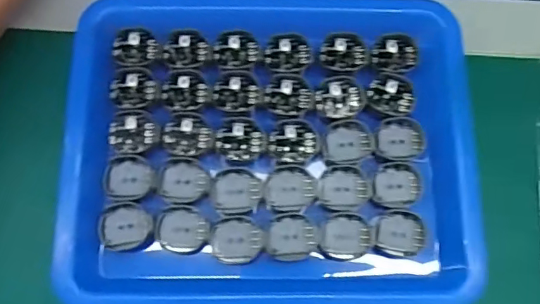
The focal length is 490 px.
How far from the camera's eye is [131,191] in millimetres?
269

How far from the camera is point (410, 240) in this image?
26.5 cm

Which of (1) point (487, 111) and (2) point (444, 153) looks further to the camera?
(1) point (487, 111)

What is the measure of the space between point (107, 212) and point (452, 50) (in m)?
0.211

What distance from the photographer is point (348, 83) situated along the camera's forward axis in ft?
0.932

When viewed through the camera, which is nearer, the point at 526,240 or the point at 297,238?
the point at 297,238

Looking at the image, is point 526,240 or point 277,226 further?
point 526,240

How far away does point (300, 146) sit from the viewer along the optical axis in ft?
0.902

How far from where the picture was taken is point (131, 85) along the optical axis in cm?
28.1

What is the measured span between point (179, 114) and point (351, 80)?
10.1cm

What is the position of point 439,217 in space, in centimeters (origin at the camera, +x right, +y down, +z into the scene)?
(9.0, 3.5, 26.1)

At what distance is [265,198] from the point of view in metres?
0.269

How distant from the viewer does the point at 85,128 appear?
10.36 inches

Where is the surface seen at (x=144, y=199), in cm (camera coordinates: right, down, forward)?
(-6.8, 2.6, 26.6)

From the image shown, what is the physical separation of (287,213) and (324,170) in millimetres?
32

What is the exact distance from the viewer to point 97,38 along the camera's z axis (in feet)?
0.904

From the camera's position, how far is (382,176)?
10.74 inches

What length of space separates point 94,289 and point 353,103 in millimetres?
171

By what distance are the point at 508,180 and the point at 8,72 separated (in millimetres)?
312

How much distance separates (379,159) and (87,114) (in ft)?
0.533

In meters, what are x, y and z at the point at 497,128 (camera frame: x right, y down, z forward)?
(0.144, -0.015, 0.311)
